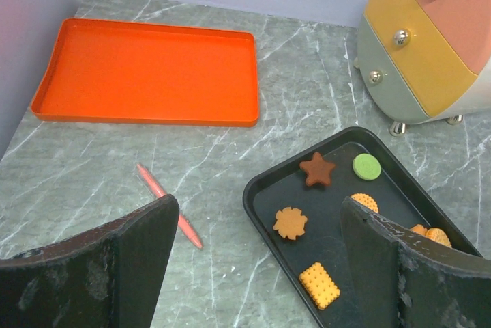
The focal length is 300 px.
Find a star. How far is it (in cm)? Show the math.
Position in the image: (318, 167)
Opposite edges: (301, 169), (333, 169)
Apparent size = 333 - 301 = 32 px
Actual size ≈ 4.6 cm
Distance from the camera = focal length × actual size / apparent size = 300 × 4.6 / 32 = 43.1 cm
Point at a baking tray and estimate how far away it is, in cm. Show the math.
Position in the image: (135, 72)
Opposite edges: (47, 68), (256, 76)
Apparent size = √((256 - 47)² + (76 - 68)²) = 209 px
Actual size ≈ 32.5 cm
Distance from the camera = focal length × actual size / apparent size = 300 × 32.5 / 209 = 46.7 cm
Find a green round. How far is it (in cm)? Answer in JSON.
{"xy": [365, 163], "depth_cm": 45.2}
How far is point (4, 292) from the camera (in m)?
0.053
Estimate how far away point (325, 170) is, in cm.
42.4
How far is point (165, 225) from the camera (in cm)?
13.0
